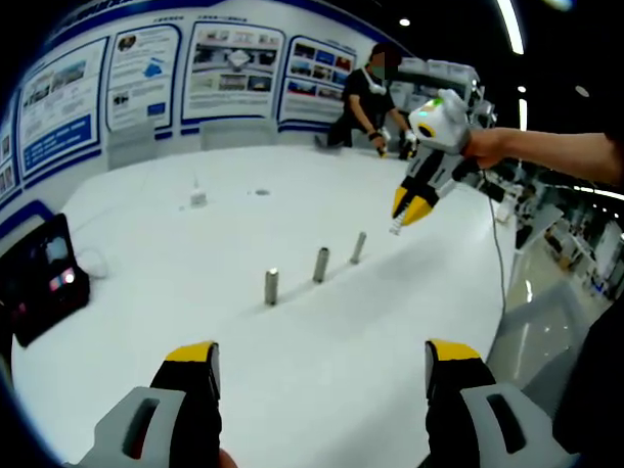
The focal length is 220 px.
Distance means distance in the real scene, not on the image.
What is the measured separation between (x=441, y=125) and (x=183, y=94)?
208.6cm

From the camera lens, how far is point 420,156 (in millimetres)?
284

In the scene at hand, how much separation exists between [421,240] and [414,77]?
8.708 feet

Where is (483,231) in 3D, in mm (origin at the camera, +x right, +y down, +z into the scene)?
(628, -17, 617)

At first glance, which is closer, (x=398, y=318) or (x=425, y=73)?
(x=398, y=318)

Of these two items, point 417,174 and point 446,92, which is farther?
point 417,174

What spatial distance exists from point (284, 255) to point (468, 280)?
37.6 cm

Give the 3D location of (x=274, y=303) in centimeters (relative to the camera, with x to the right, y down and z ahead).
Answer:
(-4.9, 9.0, 26.8)

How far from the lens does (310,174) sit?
0.74 m

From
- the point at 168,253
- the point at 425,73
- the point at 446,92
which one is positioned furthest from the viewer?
the point at 425,73

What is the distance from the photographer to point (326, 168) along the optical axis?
84.7 cm

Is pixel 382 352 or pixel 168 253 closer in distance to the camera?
pixel 382 352

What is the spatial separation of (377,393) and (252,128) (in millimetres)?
1154

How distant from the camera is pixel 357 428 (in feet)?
0.47

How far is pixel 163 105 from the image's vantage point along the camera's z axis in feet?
4.36

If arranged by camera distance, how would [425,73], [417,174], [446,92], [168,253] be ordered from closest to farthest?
[446,92], [417,174], [168,253], [425,73]

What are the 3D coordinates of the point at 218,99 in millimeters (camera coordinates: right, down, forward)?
(-883, -1269, 1620)

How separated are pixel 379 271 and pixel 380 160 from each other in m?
1.03

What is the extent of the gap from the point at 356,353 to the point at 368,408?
7.1 cm

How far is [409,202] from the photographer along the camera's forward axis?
295mm

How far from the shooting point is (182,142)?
1.65 metres

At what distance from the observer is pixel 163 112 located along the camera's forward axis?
1368 millimetres

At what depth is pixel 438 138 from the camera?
22.8cm
